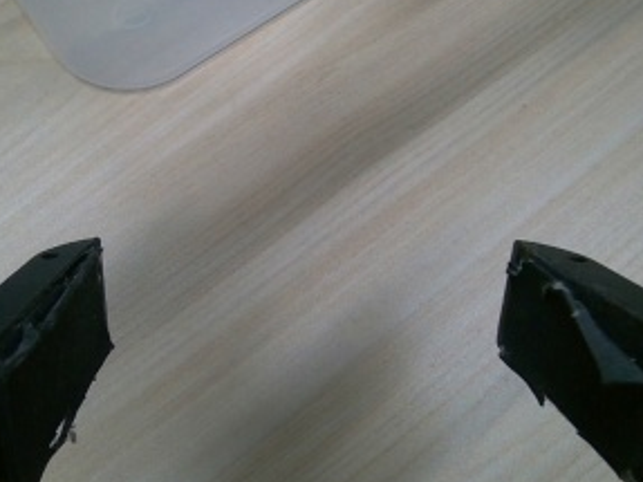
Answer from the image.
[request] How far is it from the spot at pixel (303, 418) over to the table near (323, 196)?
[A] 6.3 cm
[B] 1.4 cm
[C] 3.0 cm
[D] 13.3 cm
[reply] [A]
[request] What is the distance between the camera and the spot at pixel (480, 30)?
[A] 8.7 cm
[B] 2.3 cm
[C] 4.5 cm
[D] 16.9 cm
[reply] [D]
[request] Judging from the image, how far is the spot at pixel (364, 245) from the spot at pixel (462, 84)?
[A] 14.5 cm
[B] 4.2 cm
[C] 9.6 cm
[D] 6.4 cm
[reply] [D]
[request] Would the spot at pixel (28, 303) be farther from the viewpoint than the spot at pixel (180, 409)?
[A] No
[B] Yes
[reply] [A]
